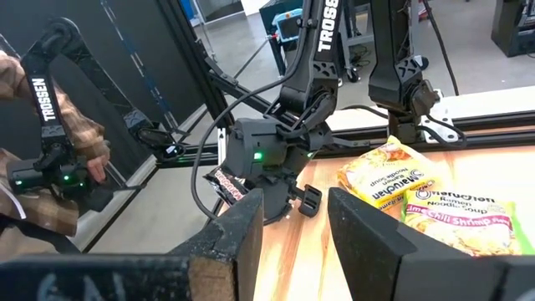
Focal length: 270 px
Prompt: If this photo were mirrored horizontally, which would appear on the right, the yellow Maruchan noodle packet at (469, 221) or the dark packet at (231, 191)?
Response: the dark packet

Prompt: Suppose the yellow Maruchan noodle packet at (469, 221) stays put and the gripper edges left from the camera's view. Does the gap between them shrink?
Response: no

